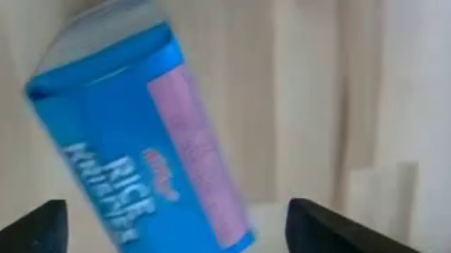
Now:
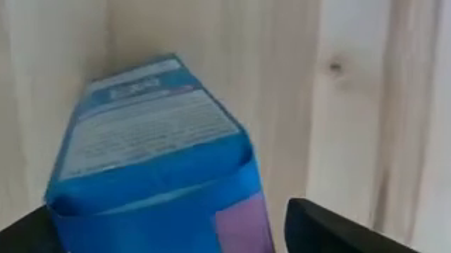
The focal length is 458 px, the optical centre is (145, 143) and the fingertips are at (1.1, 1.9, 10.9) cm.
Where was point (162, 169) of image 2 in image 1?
[107, 56]
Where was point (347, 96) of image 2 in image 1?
[304, 12]
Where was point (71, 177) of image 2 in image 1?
[41, 74]
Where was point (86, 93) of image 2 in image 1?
[64, 27]
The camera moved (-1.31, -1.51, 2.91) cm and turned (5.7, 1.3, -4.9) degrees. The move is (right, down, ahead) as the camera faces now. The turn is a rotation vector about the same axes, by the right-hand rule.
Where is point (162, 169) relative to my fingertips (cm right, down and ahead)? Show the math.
Same point in image 1: (107, 56)
Lens distortion: small
With the camera's turn undone = (107, 56) rotated by (-5.7, -1.3, 4.9) degrees = (103, 99)
Shift in y = 99 − 169 = -70 px
Pixels from centre = 99 − 143 = -44 px
Depth = (focal length × move down − pixels from centre × move ahead) ÷ shift = (458 × (-1.51) − (-44) × 2.91) ÷ (-70) = (-691.58 − (-128.04)) ÷ (-70) = -563.54 ÷ (-70) = 8.1 cm
Right of the camera = (x − centre x) × depth ÷ focal length = (162 − 145) × 8.1 ÷ 458 = 0.3 cm
Down from the camera = (y − centre y) × depth ÷ focal length = (169 − 143) × 8.1 ÷ 458 = 0.5 cm
Offset = (right, down, depth) − fingertips = (0.3, 0.5, 8.1) − (1.1, 1.9, 10.9) = (-0.8, -1.4, -2.8) cm
Would the fingertips close on that exact spot? no
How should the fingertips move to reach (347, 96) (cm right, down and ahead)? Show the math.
Same point in image 1: (304, 12)
Lens distortion: small
With the camera's turn undone = (304, 12) rotated by (-5.7, -1.3, 4.9) degrees = (298, 74)
Shift in x = 298 − 347 = -49 px
Pixels from centre = 298 − 145 = 153 px
Depth = (focal length × move right − pixels from centre × move ahead) ÷ shift = (458 × (-1.31) − 153 × 2.91) ÷ (-49) = (-599.98 − 445.23) ÷ (-49) = -1045.21 ÷ (-49) = 21.3 cm
Right of the camera = (x − centre x) × depth ÷ focal length = (347 − 145) × 21.3 ÷ 458 = 9.4 cm
Down from the camera = (y − centre y) × depth ÷ focal length = (96 − 143) × 21.3 ÷ 458 = -2.2 cm
Offset = (right, down, depth) − fingertips = (9.4, -2.2, 21.3) − (1.1, 1.9, 10.9) = (8.3, -4.1, 10.4) cm
Would the fingertips close on that exact spot? no
